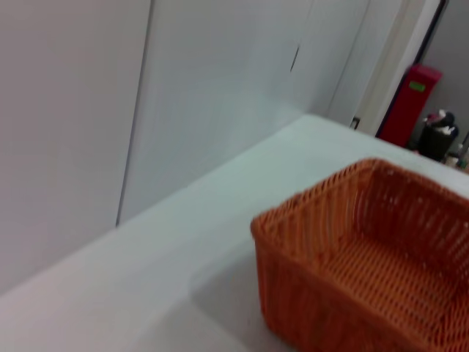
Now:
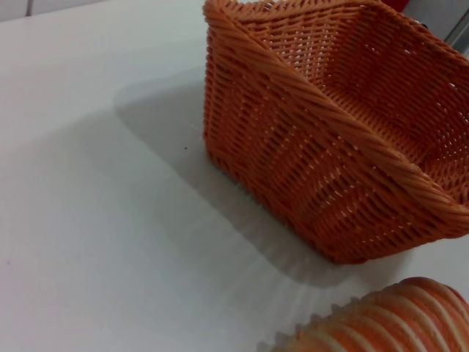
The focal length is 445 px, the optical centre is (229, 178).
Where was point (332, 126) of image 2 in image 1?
[359, 316]
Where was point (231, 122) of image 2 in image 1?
[283, 305]
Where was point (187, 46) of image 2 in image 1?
[237, 221]
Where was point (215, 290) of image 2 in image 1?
out of view
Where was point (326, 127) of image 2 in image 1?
[355, 315]
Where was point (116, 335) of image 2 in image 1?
out of view
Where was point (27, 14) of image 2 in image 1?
[117, 223]
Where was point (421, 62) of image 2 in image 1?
[434, 208]
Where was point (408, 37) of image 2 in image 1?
[418, 189]
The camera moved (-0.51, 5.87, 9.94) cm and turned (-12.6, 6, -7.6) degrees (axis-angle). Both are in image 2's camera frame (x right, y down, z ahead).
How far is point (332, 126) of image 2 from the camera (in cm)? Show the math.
Same point in image 1: (359, 316)
Lens distortion: small
With the camera's turn undone = (359, 316) rotated by (12.6, -6, 7.6) degrees = (293, 224)
Disparity in y = 224 - 126 = 98 px
Pixels from centre = 224 - 178 = 46 px
Depth = (focal length × move down - pixels from centre × move ahead) / disparity = (445 × 5.87 - 46 × 9.94) / 98 = (2612.15 - 457.24) / 98 = 2154.91 / 98 = 22.0 cm
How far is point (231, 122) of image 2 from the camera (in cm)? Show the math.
Same point in image 1: (283, 305)
Lens distortion: small
With the camera's turn undone = (283, 305) rotated by (12.6, -6, 7.6) degrees = (225, 206)
Disparity in y = 206 - 122 = 84 px
Pixels from centre = 206 - 178 = 28 px
Depth = (focal length × move down - pixels from centre × move ahead) / disparity = (445 × 5.87 - 28 × 9.94) / 84 = (2612.15 - 278.32) / 84 = 2333.83 / 84 = 27.8 cm
